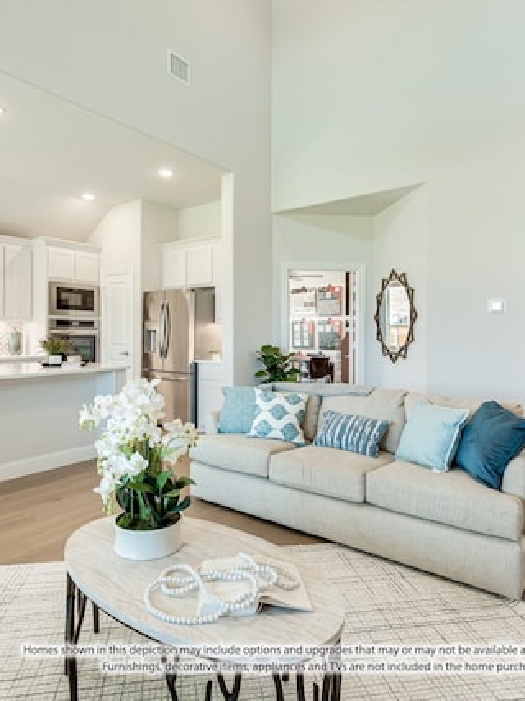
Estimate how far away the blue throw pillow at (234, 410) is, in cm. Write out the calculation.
Edge pixels: (237, 386), (237, 434)
Actual span ≈ 35.5 cm
Apparent span = 434 - 386 = 48 px
Focal length ≈ 480 px
Distance = focal length · actual span / apparent span = 480 · 35.5 / 48 = 355.0 cm
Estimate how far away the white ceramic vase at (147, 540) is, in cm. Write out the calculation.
Edge pixels: (113, 545), (181, 539)
Actual span ≈ 23.3 cm
Apparent span = √((181 - 113)² + (545 - 539)²) = 68 px
Distance = focal length · actual span / apparent span = 480 · 23.3 / 68 = 164.5 cm
